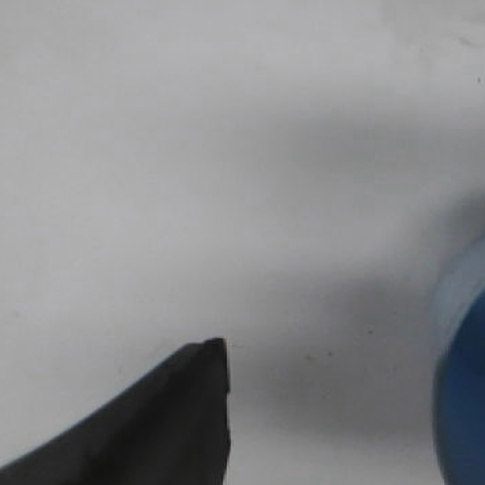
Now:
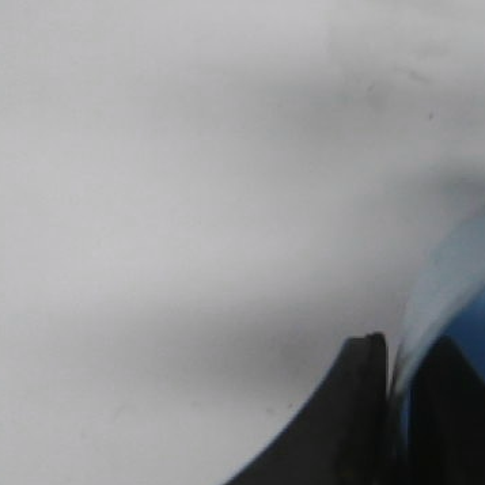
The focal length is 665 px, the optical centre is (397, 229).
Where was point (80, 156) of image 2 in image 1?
[153, 89]
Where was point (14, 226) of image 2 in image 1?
[83, 152]
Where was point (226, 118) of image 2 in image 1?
[295, 60]
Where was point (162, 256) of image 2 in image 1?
[224, 191]
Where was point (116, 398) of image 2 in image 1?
[169, 331]
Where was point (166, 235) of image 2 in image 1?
[229, 172]
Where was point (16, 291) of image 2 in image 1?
[81, 217]
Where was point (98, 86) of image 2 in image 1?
[174, 21]
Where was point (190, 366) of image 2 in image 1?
[244, 303]
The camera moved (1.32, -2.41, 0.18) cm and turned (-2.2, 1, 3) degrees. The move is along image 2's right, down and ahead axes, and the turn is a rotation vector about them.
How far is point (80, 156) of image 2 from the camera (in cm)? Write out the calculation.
Same point in image 1: (153, 89)
Lens distortion: small
Without the rotation = (153, 89) rotated by (2.2, -1, -3) degrees = (130, 75)
Shift in y = 75 - 156 = -81 px
Pixels from centre = 75 - 229 = -154 px
Depth = (focal length × move down - pixels from centre × move ahead) / shift = (665 × (-2.41) - (-154) × 0.18) / (-81) = (-1602.65 - (-27.72)) / (-81) = -1574.93 / (-81) = 19.4 cm
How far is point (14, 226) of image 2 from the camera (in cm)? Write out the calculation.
Same point in image 1: (83, 152)
Lens distortion: small
Without the rotation = (83, 152) rotated by (2.2, -1, -3) degrees = (63, 142)
Shift in y = 142 - 226 = -84 px
Pixels from centre = 142 - 229 = -87 px
Depth = (focal length × move down - pixels from centre × move ahead) / shift = (665 × (-2.41) - (-87) × 0.18) / (-84) = (-1602.65 - (-15.66)) / (-84) = -1586.99 / (-84) = 18.9 cm
